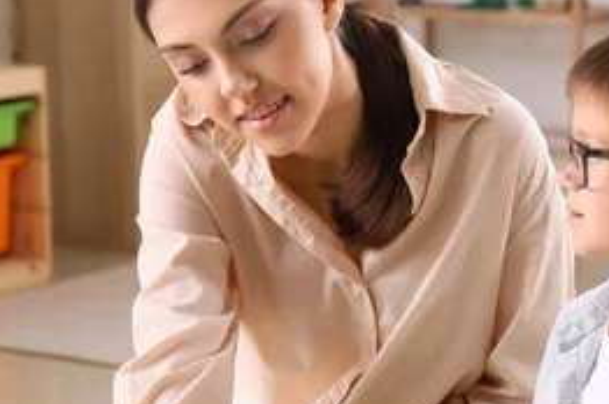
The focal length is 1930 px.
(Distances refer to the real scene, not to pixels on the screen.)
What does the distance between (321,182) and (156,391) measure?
0.29m

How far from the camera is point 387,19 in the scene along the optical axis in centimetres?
188

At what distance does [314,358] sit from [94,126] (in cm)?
362

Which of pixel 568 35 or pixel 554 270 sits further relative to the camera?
pixel 568 35

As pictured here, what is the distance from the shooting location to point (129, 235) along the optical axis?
5.39 meters

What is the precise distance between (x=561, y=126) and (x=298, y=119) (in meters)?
4.54

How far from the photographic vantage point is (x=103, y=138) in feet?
17.7

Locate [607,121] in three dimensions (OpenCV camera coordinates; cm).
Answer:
(23, -6, 148)

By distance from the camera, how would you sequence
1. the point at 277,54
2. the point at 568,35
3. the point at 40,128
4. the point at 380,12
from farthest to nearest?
the point at 568,35 → the point at 40,128 → the point at 380,12 → the point at 277,54

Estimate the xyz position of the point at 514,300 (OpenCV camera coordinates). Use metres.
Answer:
(0.20, 0.09, 1.81)

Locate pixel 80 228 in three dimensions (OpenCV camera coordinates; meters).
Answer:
(-0.64, 0.08, 5.54)

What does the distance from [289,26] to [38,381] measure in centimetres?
250

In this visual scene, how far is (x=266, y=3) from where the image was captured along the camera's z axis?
5.20 ft

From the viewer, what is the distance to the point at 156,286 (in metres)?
1.74

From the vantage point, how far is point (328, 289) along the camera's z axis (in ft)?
6.00

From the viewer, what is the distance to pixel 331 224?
6.01 feet

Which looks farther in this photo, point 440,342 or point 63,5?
point 63,5

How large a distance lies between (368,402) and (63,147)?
382cm

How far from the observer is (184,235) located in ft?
5.75

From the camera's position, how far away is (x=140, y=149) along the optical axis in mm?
5304

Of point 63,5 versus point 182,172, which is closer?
point 182,172

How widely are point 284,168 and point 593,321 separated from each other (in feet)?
1.35

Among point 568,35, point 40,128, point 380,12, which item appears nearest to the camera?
point 380,12
